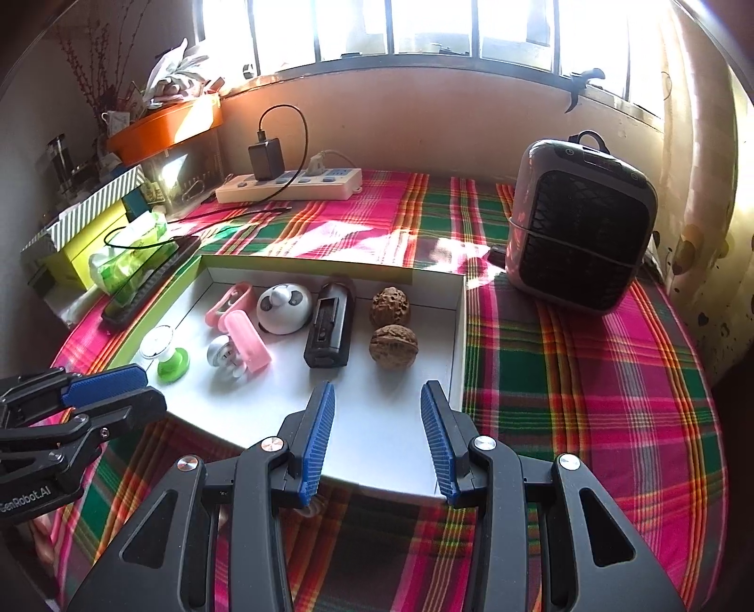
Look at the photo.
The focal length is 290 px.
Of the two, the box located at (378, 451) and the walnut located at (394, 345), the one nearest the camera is the box.
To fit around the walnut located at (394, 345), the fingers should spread 29 mm.
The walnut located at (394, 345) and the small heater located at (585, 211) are 162 mm apart.
